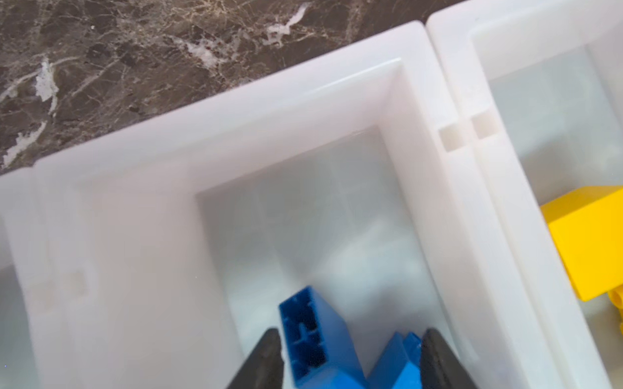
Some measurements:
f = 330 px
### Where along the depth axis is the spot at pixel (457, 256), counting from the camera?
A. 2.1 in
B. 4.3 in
B. 4.3 in

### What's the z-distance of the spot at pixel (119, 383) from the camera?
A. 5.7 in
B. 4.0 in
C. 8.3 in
B. 4.0 in

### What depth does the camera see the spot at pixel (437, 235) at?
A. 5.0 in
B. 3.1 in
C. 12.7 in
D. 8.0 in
A. 5.0 in

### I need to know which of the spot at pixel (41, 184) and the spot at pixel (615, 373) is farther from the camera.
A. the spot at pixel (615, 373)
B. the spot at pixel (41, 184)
A. the spot at pixel (615, 373)

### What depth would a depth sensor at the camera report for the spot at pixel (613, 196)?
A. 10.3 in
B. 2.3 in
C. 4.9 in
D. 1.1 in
C. 4.9 in

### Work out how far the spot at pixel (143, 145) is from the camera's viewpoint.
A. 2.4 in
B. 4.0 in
B. 4.0 in

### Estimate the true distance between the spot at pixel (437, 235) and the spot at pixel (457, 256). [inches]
0.8 in

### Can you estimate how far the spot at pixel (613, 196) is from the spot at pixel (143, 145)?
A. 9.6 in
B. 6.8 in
B. 6.8 in

